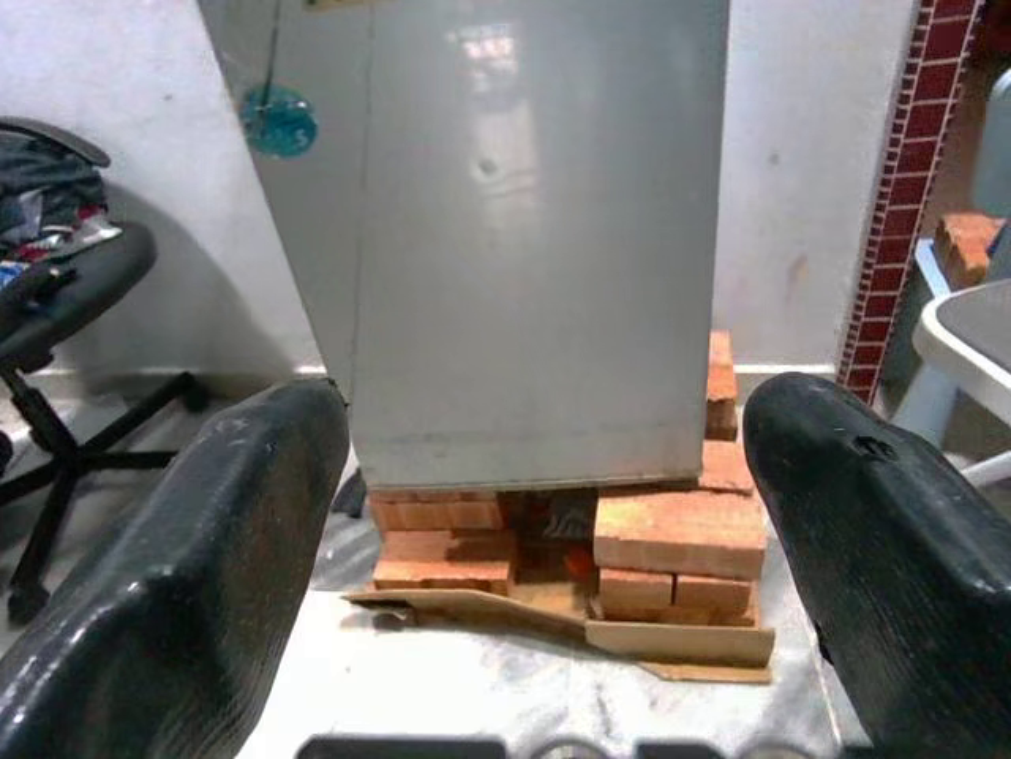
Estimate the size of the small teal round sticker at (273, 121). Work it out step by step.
Actual size ≈ 7.3 cm
Edges: (242, 121), (315, 121)
Size in pixels = 315 - 242 = 73 px
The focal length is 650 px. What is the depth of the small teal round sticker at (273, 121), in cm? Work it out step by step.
Depth = focal length × actual size / size in pixels = 650 × 7.3 / 73 = 65.0 cm
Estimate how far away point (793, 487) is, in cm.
8.8
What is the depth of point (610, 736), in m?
0.801
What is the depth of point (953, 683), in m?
0.060
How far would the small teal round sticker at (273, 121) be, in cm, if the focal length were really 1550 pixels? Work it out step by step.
Depth = focal length × actual size / size in pixels = 1550 × 7.3 / 73 = 155.0 cm
